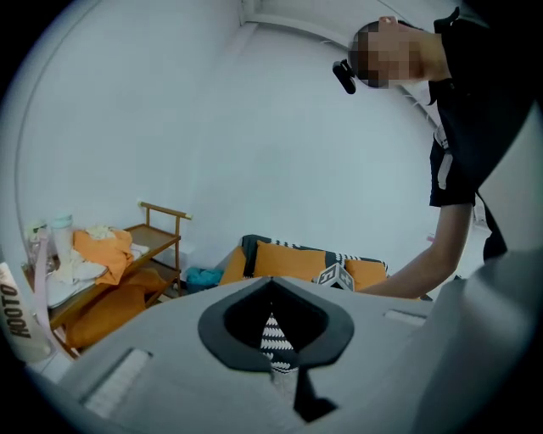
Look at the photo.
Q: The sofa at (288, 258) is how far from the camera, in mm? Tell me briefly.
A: Roughly 841 millimetres from the viewpoint.
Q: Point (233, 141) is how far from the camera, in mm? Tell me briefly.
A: Roughly 850 millimetres from the viewpoint.
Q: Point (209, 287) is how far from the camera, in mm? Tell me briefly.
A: Roughly 798 millimetres from the viewpoint.
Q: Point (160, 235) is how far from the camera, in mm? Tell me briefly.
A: Roughly 546 millimetres from the viewpoint.
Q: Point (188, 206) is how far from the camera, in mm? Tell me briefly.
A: Roughly 909 millimetres from the viewpoint.
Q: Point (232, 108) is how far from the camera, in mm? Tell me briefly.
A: Roughly 793 millimetres from the viewpoint.
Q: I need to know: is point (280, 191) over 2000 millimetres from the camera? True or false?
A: False
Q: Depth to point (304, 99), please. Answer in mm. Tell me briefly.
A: Close to 819 millimetres.
